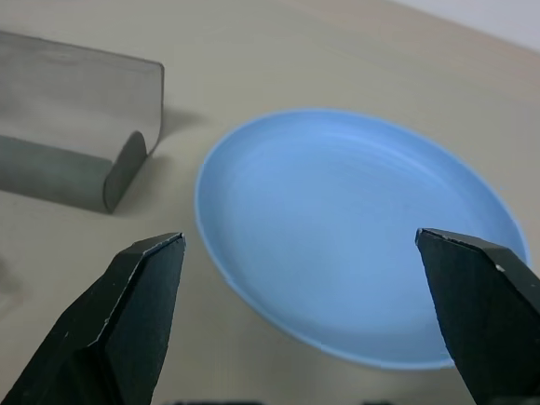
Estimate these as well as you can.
The range from the camera to pixel column 238, row 165 is 23.5 cm.
Pixel column 10, row 297 sits 15.5 cm from the camera.
Pixel column 22, row 183 lies at roughly 18.9 cm from the camera.
